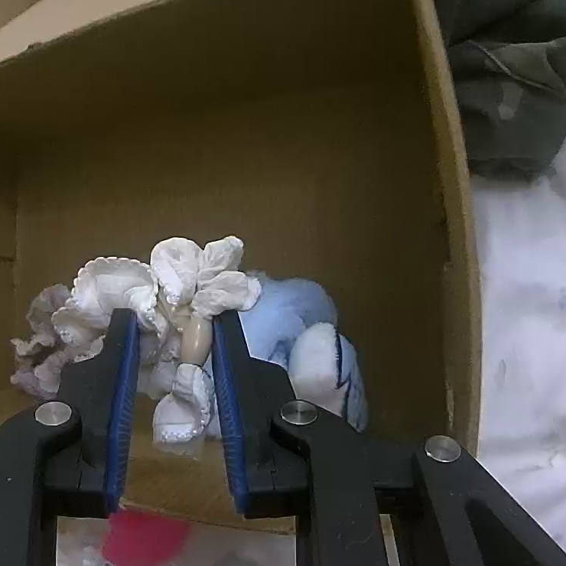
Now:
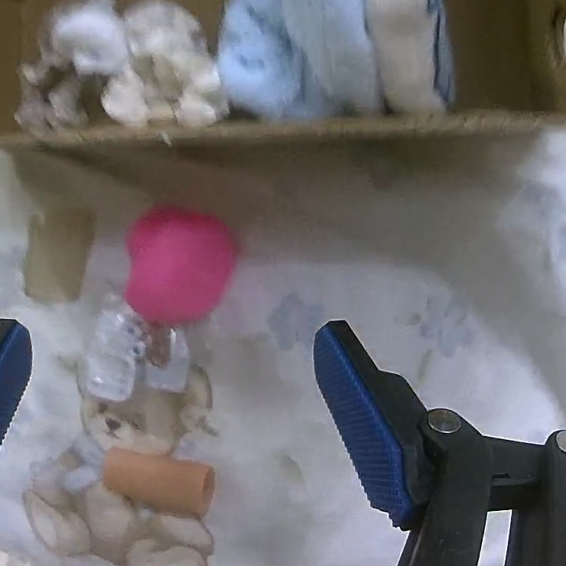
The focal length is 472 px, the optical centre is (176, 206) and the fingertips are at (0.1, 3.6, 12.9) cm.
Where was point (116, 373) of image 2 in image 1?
out of view
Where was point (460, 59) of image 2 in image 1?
[375, 390]
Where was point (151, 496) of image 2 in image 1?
out of view
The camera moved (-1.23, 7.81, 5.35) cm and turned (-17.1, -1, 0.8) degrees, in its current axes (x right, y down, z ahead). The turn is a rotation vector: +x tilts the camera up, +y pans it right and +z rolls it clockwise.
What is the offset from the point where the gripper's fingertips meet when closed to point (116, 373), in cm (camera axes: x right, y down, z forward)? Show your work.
Same point in image 1: out of view, so can't triangulate
Depth ≈ 20.0 cm
Right of the camera ≈ -2.7 cm
Down from the camera ≈ 7.5 cm
From the fingertips = (right, down, depth) - fingertips = (-2.7, 7.5, 20.0) - (0.1, 3.6, 12.9) = (-2.8, 3.9, 7.1) cm
Between the fingers? no
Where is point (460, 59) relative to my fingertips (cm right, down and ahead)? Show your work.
Same point in image 1: (375, 390)
Lens distortion: too large to triangulate
Depth ≈ 15.5 cm
Right of the camera ≈ 11.2 cm
Down from the camera ≈ -5.8 cm
From the fingertips = (right, down, depth) - fingertips = (11.2, -5.8, 15.5) - (0.1, 3.6, 12.9) = (11.1, -9.4, 2.6) cm
Between the fingers? no
